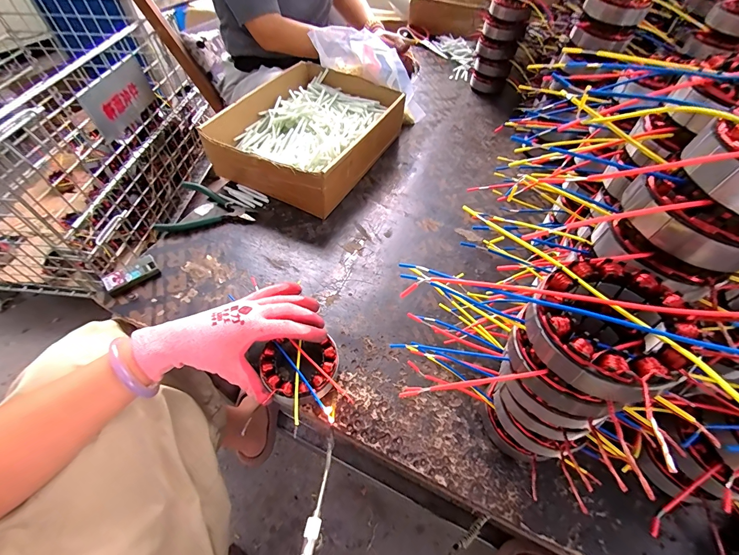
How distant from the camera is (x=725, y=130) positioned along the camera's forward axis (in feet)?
0.627

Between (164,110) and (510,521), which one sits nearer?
(510,521)

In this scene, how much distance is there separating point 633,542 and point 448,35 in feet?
3.878

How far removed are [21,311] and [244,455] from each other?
0.985 m

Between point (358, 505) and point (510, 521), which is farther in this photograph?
point (358, 505)

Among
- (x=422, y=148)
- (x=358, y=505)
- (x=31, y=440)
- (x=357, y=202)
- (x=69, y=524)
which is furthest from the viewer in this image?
(x=358, y=505)

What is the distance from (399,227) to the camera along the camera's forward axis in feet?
1.827

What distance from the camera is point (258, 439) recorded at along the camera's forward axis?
2.288ft

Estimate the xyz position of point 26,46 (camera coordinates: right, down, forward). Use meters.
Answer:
(-1.236, -0.833, 1.200)

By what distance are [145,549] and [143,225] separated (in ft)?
3.123

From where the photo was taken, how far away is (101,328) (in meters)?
0.403

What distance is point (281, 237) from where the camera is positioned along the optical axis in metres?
0.527

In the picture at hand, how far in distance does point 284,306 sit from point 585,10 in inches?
24.98

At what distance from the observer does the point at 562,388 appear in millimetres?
218

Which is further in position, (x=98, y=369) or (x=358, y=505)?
(x=358, y=505)

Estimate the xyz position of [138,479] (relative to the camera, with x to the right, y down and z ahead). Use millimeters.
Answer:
(-251, 219, 361)

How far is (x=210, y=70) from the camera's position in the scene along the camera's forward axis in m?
0.999

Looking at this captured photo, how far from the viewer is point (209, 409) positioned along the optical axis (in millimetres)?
533

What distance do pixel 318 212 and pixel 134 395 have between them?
0.341m

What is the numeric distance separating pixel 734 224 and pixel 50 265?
52.45 inches

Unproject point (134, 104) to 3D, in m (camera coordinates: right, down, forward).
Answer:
(-0.656, -0.482, 0.928)

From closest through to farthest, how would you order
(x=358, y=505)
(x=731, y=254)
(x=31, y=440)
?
(x=731, y=254) < (x=31, y=440) < (x=358, y=505)

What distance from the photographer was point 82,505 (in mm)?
334
